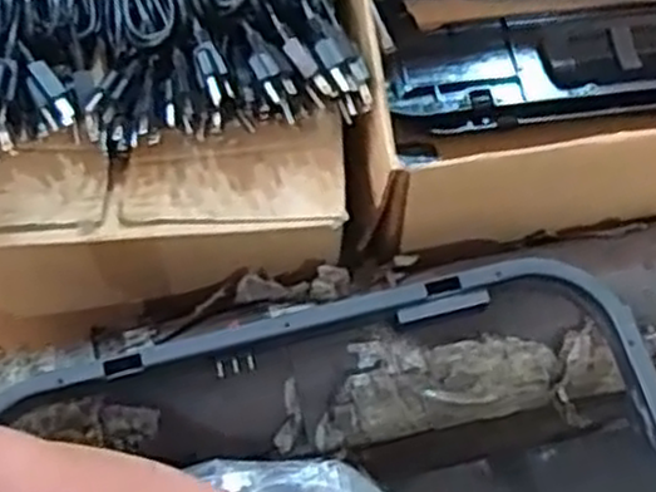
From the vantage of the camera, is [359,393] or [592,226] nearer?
[359,393]

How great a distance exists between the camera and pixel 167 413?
0.695 meters

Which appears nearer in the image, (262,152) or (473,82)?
(262,152)

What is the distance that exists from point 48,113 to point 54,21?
0.077 metres

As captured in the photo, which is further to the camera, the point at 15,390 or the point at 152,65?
the point at 152,65

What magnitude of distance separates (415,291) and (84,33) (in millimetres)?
332

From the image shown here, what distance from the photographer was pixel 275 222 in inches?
27.15

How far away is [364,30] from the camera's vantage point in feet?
2.445

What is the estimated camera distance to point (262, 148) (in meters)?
0.727

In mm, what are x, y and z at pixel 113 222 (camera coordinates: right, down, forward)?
(-159, -18, 697)

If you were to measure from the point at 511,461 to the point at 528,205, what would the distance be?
1.172 ft

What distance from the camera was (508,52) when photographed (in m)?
1.016

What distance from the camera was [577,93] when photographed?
0.977m

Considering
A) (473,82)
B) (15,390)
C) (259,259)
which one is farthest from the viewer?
(473,82)

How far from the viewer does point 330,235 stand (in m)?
0.708

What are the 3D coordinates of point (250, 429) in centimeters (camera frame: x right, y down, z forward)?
(-5.8, 13.8, 71.3)

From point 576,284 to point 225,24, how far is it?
0.334 metres

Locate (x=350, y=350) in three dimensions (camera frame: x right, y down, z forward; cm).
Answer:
(1.7, 7.8, 70.6)

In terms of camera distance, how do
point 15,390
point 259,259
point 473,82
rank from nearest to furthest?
point 15,390 < point 259,259 < point 473,82

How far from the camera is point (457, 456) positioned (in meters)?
1.006

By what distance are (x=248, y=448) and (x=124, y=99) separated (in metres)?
0.282

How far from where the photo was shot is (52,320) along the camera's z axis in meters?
0.796

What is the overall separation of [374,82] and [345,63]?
0.034m
